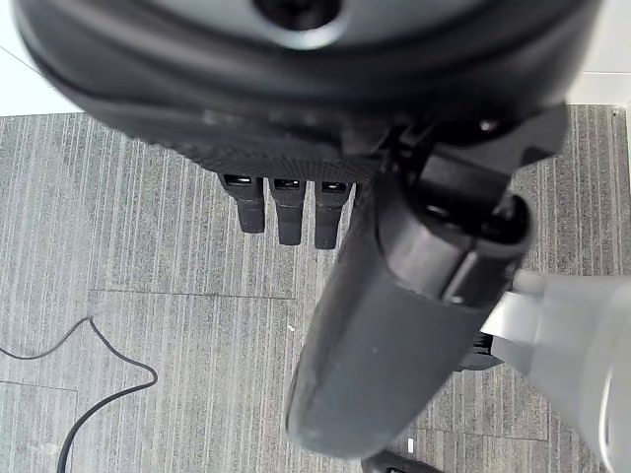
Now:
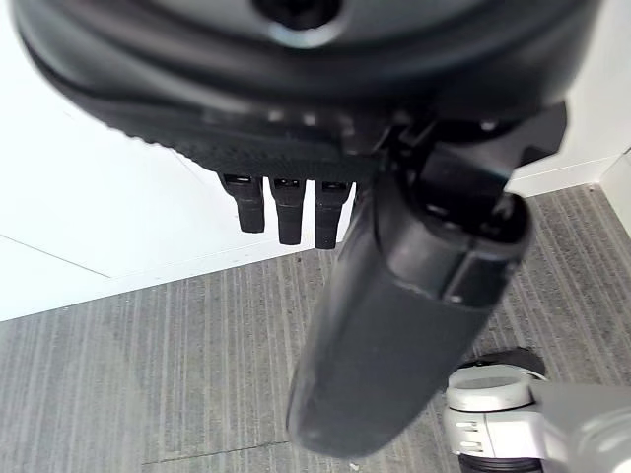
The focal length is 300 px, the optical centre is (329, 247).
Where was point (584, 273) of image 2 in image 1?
[568, 200]
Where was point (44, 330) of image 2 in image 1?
out of view
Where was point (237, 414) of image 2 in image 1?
[187, 265]
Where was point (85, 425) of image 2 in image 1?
[33, 248]
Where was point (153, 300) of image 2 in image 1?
[106, 134]
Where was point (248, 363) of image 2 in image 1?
[204, 221]
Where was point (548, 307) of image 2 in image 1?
hidden
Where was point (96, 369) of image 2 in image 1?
[44, 195]
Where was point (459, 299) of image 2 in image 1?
on the gripper
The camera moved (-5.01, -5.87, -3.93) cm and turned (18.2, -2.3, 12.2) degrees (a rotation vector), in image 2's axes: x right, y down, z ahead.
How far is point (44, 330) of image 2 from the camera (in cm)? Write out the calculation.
Match in image 1: out of view, so can't triangulate
Estimated depth ≈ 85.4 cm
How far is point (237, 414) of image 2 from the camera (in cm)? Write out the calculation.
Match in image 1: (187, 265)
Lens distortion: small
Without the rotation = (187, 265) rotated by (-18.2, 2.3, -12.2) degrees = (208, 396)
Shift in x = 208 - 237 = -29 px
Pixels from centre = 208 - 329 = -121 px
Depth = (focal length * move right - pixels from centre * move ahead) / shift = (300 * (-5.01) - (-121) * (-3.93)) / (-29) = (-1503 - 475.53) / (-29) = -1978.53 / (-29) = 68.2 cm
